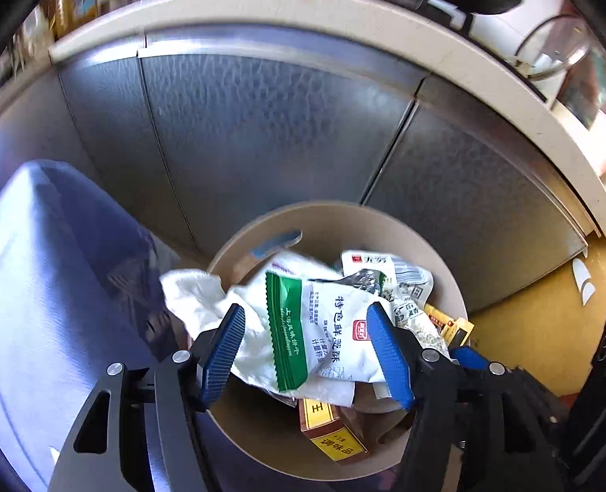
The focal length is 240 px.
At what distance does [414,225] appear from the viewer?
0.300 metres

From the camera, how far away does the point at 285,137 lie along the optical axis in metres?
0.266

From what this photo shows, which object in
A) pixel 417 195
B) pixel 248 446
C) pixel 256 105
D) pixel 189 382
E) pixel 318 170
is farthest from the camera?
pixel 318 170

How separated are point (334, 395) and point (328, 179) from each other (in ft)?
0.807

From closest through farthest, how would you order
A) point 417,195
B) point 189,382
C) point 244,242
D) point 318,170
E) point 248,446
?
point 189,382 → point 248,446 → point 244,242 → point 417,195 → point 318,170

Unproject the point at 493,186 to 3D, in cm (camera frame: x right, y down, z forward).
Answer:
(21.5, -6.9, 20.5)

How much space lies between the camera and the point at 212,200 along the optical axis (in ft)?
1.377

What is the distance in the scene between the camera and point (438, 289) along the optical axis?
0.184 m

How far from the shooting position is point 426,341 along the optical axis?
0.427 feet

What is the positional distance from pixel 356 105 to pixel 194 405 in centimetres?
25.7

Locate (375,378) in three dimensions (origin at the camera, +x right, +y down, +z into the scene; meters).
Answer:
(0.042, 0.076, 0.120)

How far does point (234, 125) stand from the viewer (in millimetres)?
273

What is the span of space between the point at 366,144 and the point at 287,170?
11.4 cm

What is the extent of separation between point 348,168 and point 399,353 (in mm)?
236

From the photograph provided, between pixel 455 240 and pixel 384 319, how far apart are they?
263mm

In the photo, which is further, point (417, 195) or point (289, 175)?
point (289, 175)

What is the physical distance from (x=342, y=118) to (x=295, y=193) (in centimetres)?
13.6

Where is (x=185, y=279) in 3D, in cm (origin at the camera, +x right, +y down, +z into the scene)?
(-7.2, 2.0, 13.4)

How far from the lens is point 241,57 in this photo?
0.194m

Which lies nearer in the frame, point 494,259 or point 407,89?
point 407,89

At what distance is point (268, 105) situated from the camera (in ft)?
0.779

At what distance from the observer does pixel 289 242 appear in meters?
0.194

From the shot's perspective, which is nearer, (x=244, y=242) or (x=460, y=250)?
(x=244, y=242)
